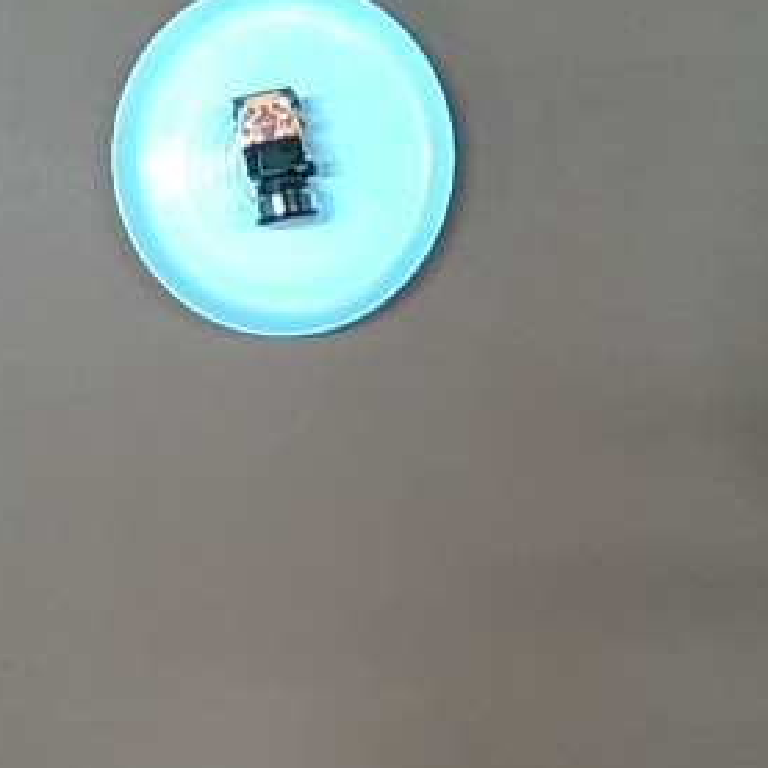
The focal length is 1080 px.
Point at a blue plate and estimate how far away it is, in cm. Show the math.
Pixel: (300, 34)
Opposite edges: (112, 156), (453, 156)
Apparent span = 453 - 112 = 341 px
Actual span ≈ 18.5 cm
Depth = focal length · actual span / apparent span = 1080 · 18.5 / 341 = 58.6 cm
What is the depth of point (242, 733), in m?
0.673
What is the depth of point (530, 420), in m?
0.614
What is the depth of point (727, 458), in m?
0.610
